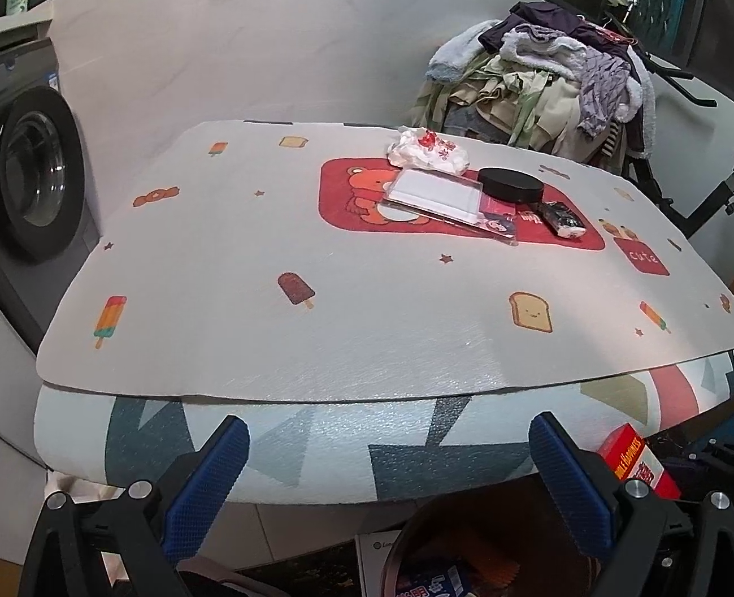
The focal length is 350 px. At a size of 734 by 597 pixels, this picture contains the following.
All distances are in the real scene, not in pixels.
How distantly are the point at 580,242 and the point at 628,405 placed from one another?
0.233m

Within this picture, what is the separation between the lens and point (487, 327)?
267 millimetres

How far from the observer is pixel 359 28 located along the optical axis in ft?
2.965

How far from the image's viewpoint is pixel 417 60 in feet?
3.410

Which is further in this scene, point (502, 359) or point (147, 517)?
point (502, 359)

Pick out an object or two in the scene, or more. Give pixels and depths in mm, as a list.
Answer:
- blue carton [434, 591]: 341 mm

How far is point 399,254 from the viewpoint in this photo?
1.044ft

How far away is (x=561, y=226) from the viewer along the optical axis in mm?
369

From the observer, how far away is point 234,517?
0.538m

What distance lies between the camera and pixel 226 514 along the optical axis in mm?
537

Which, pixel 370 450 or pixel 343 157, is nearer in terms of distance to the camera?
pixel 370 450

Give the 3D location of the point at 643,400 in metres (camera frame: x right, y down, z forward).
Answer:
(0.248, 0.089, 0.230)

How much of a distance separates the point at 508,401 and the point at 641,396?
14.8 centimetres

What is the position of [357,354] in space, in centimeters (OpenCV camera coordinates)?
(-0.7, 3.8, 23.9)

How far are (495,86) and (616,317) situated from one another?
0.821 m

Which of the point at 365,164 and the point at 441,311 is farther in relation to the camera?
the point at 365,164

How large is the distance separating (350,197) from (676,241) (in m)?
0.618

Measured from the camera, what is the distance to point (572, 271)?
33.6cm
